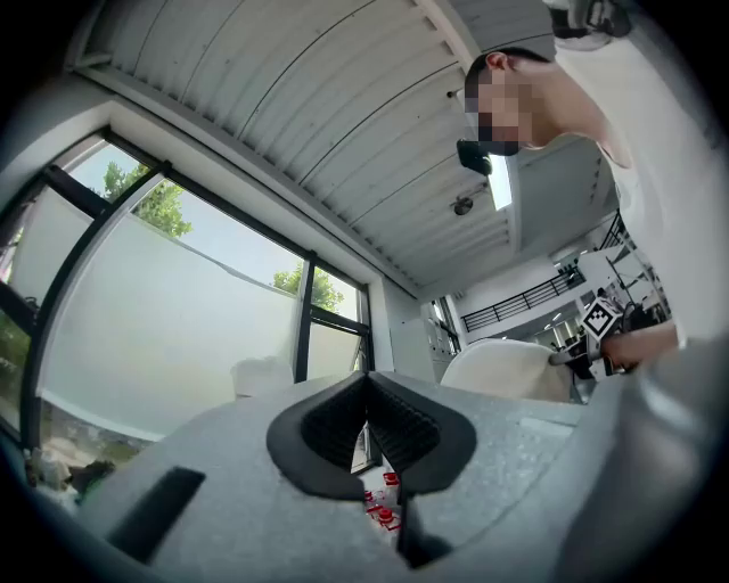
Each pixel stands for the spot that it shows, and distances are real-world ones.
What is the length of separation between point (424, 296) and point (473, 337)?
17.322 feet

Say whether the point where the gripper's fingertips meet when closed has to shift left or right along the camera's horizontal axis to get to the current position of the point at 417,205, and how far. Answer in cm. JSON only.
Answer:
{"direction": "right", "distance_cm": 60.2}

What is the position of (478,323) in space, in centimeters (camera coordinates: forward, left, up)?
(664.0, -503.1, -159.9)

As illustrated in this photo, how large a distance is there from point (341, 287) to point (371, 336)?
751 mm

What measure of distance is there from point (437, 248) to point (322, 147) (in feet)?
6.560

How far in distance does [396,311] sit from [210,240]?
7.364 ft

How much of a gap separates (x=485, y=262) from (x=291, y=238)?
298.5 cm

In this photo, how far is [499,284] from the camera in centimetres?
647.3

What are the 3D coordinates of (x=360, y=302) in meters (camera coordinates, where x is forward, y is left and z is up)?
(2.402, 0.052, -0.207)

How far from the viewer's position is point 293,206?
1.510m

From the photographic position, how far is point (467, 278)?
2738mm

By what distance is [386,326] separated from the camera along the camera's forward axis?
6.661ft

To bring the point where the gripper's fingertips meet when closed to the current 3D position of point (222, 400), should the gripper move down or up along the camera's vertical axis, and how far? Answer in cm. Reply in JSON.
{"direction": "down", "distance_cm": 65.7}

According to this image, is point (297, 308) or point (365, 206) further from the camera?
point (365, 206)

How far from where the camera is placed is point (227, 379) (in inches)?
33.96

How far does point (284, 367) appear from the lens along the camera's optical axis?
68.5cm

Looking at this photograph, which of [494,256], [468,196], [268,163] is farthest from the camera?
[494,256]

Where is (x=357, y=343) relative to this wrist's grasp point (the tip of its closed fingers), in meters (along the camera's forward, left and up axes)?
(1.954, 0.096, -0.638)

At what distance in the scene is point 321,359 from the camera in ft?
5.146

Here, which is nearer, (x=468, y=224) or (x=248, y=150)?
(x=248, y=150)

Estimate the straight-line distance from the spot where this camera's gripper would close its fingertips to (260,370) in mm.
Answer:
708

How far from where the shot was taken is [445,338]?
2.173 metres

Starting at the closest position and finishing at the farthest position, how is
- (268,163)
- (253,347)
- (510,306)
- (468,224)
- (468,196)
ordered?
1. (253,347)
2. (268,163)
3. (468,196)
4. (468,224)
5. (510,306)

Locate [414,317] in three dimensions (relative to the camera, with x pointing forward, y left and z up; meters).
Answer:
(2.831, -0.847, -0.503)

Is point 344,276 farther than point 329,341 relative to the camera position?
Yes

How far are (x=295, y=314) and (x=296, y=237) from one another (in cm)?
82.2

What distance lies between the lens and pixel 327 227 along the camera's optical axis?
1.783m
